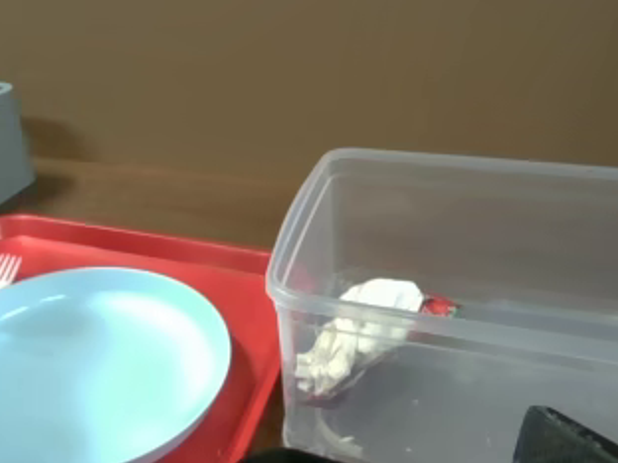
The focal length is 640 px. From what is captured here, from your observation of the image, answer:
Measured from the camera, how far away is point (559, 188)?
41.3 cm

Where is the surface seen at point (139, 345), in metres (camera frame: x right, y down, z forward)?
(-0.107, 0.072, 0.397)

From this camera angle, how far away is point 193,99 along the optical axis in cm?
62.9

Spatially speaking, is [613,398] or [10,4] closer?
[613,398]

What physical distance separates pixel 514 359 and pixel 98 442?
20.7cm

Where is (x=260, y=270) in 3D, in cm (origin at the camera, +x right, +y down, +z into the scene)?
(-3.7, 2.8, 47.9)

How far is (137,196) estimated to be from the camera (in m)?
0.603

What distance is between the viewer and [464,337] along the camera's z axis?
268 millimetres

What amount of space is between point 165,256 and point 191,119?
0.197 m

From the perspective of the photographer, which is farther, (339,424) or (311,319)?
(339,424)

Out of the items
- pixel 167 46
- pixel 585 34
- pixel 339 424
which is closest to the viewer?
pixel 339 424

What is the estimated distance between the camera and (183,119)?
64.1 cm

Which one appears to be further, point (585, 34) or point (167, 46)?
point (167, 46)

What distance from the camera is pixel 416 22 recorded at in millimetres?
560

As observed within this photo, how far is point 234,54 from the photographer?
0.600 meters

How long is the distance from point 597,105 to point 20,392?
49.7 cm

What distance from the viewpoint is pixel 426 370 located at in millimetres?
282

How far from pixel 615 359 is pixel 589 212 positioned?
0.580 feet

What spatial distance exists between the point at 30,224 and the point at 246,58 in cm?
25.1

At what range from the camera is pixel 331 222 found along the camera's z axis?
0.422 metres

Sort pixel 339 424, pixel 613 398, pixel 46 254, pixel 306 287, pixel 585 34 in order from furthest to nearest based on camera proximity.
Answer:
1. pixel 585 34
2. pixel 46 254
3. pixel 306 287
4. pixel 339 424
5. pixel 613 398

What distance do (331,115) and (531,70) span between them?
0.565 ft

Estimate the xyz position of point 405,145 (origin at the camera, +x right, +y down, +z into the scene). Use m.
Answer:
(0.086, -0.081, 0.614)
